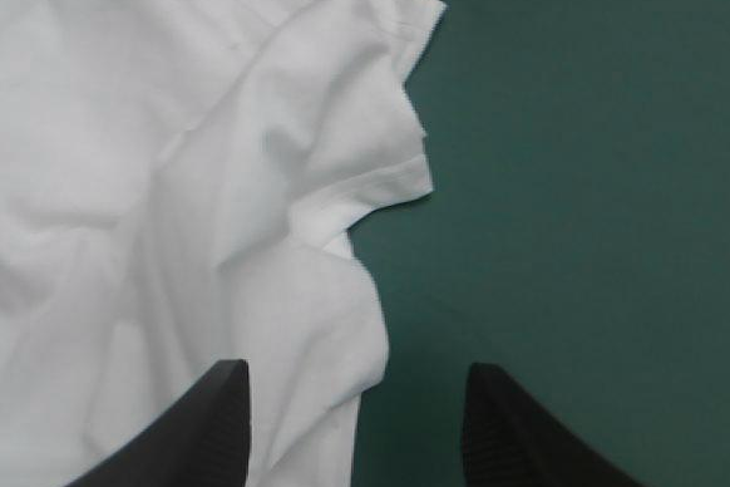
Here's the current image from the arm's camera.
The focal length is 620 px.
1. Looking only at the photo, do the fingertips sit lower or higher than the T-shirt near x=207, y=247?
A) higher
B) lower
B
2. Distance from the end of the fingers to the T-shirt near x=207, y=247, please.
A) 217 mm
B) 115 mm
B
